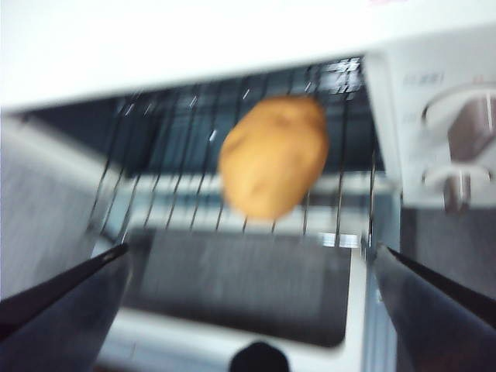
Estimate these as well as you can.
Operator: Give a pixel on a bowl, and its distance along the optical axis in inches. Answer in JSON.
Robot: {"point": null, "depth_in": null}
